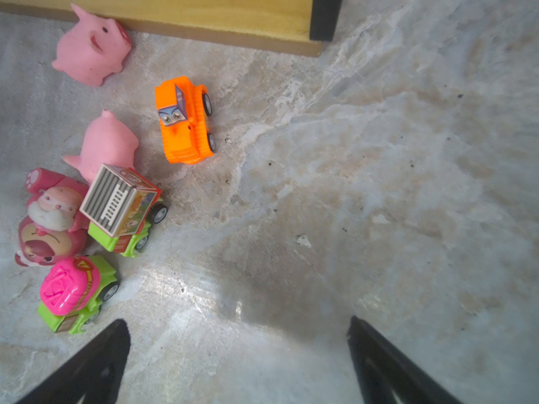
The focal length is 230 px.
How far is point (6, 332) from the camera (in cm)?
18.3
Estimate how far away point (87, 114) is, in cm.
17.2
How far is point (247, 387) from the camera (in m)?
0.139
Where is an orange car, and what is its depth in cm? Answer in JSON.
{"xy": [183, 102], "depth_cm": 12.5}
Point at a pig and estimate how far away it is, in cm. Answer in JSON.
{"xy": [95, 45], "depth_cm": 14.4}
